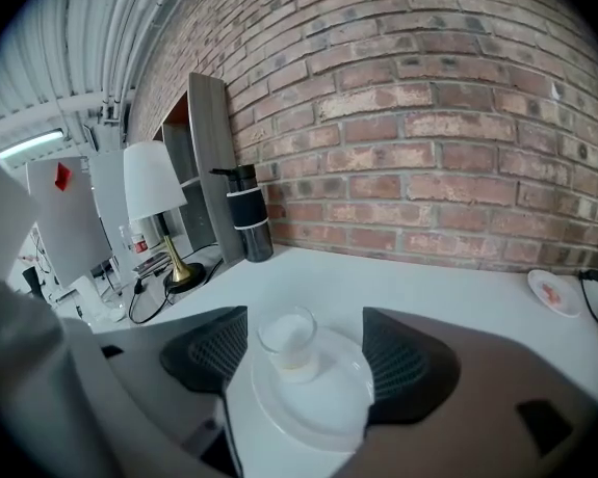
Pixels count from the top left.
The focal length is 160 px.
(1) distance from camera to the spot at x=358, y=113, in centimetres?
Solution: 24.5 centimetres
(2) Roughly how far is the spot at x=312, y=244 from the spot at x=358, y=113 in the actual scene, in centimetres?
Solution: 32.9 centimetres
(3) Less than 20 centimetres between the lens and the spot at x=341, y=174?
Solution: no
